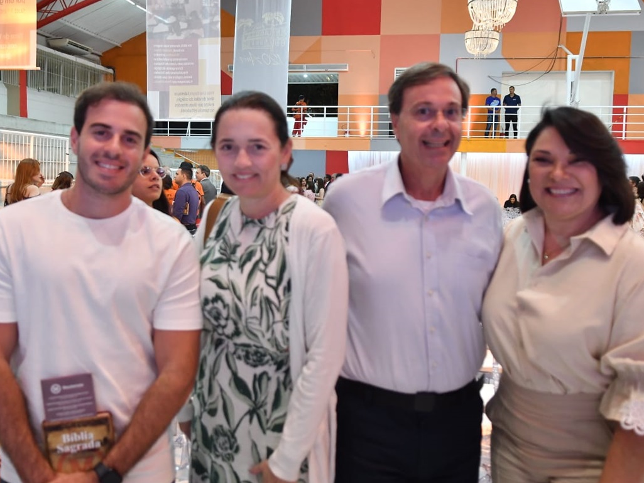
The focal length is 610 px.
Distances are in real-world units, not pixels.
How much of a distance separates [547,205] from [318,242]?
0.60m

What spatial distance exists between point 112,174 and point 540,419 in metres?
1.22

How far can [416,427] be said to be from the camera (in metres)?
1.66

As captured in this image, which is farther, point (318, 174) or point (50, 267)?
point (318, 174)

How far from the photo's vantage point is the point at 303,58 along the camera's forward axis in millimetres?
17212

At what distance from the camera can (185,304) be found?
148 cm

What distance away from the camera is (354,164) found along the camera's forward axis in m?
17.4

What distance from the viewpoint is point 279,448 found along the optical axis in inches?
58.4

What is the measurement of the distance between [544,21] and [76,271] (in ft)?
55.7

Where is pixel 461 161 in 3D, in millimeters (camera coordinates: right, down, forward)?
(3423, -1960, 15042)

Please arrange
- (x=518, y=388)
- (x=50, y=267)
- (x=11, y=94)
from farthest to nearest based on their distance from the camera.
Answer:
(x=11, y=94) > (x=518, y=388) > (x=50, y=267)

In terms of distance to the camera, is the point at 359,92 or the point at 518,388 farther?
the point at 359,92

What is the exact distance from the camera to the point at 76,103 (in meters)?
1.45

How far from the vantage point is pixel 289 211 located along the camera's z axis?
5.06 feet

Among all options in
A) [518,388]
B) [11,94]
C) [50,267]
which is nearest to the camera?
[50,267]

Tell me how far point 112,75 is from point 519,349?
19.7 metres

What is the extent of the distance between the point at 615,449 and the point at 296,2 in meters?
17.2

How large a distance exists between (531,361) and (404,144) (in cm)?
67

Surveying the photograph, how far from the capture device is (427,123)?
65.7 inches

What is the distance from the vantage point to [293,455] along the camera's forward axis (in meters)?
1.47

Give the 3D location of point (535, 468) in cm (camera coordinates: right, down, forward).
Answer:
(55, 58, 158)

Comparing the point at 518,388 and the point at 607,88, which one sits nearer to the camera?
the point at 518,388

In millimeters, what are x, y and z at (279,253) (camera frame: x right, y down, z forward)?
(-105, 29, 1517)
